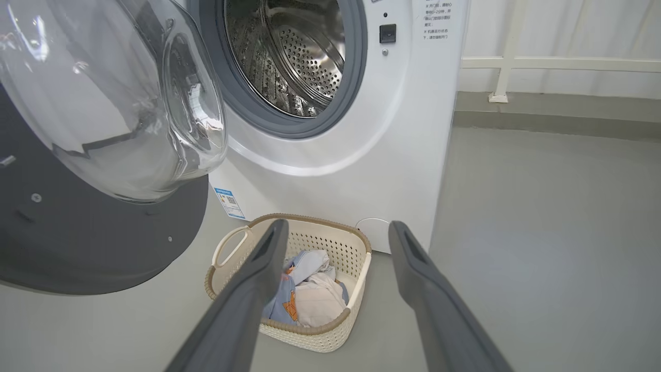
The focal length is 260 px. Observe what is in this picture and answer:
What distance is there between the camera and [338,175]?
0.482m

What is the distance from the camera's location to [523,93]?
102.8 centimetres

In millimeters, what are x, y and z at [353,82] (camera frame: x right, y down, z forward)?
(37, -151, 378)

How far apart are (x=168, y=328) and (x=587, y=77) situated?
1.526m

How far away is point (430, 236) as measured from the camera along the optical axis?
47.7cm

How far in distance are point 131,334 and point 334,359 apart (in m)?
0.426

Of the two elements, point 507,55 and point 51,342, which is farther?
point 507,55

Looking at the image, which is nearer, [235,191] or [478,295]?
[478,295]

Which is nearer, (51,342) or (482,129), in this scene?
(51,342)

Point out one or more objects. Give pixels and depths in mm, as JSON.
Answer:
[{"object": "basket", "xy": [310, 338], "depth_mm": 366}]

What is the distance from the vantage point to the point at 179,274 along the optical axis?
62.7 cm

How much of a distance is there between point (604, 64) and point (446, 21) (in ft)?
3.193

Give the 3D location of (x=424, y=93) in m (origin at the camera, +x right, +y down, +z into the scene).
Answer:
(0.125, -0.120, 0.335)

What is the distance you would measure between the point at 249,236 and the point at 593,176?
0.938 meters

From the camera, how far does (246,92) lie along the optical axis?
521mm

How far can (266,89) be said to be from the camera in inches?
20.65

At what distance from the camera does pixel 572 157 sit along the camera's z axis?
30.48 inches

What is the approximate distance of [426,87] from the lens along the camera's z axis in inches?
12.98
